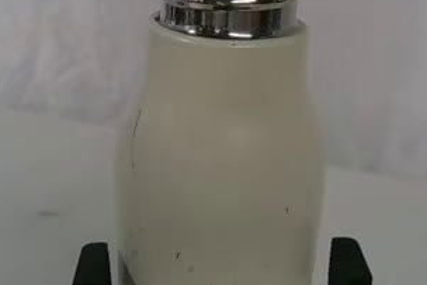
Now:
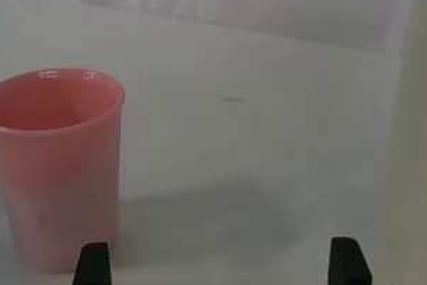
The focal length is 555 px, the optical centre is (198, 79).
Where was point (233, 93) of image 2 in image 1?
[55, 204]
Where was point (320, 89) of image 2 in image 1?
hidden
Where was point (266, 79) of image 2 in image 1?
[93, 184]
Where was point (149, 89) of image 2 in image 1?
out of view
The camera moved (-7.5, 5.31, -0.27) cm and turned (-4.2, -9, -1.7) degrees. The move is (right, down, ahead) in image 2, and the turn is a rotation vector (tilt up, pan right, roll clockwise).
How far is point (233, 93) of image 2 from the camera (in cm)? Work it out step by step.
In image 1: (55, 204)
Lens distortion: small
Without the rotation = (55, 204) rotated by (4.2, 9, 1.7) degrees = (143, 156)
Disparity in x = 143 - 233 = -90 px
Pixels from centre = 143 - 198 = -55 px
Depth = (focal length * move right - pixels from centre * move ahead) / disparity = (555 * (-7.5) - (-55) * (-0.27)) / (-90) = (-4162.5 - 14.85) / (-90) = -4177.35 / (-90) = 46.4 cm
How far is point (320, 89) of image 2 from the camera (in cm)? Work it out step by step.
In image 1: hidden, so can't triangulate
Depth by eye ≈ 46.5 cm
